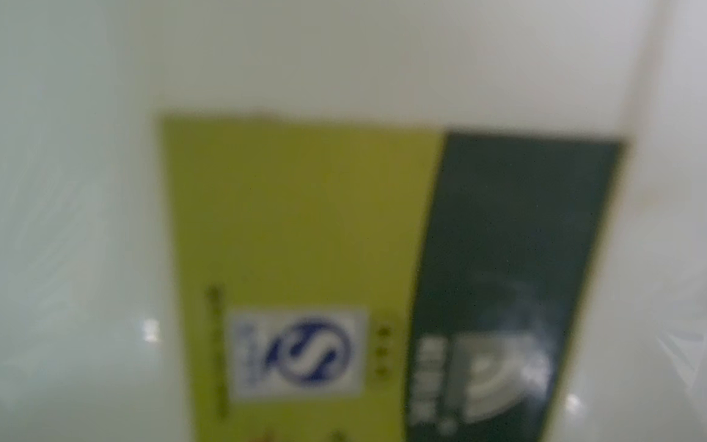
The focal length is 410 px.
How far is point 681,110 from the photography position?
0.04 m

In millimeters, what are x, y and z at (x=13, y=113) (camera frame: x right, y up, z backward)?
(-25, 7, -31)

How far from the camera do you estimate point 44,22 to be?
0.097ft

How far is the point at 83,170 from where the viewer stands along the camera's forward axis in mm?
33

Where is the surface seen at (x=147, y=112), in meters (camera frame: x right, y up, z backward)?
(-0.015, 0.008, -0.031)

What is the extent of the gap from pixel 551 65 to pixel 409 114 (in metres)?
0.01

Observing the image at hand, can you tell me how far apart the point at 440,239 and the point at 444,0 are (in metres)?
0.02

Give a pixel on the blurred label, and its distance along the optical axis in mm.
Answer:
(300, 243), 35 mm

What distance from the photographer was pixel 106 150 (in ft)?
0.10

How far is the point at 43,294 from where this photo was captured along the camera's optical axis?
3.5cm

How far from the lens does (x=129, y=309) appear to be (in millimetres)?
36

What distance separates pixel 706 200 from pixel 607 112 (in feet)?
0.04

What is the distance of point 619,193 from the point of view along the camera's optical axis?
0.04 meters

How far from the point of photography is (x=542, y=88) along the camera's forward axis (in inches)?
1.33
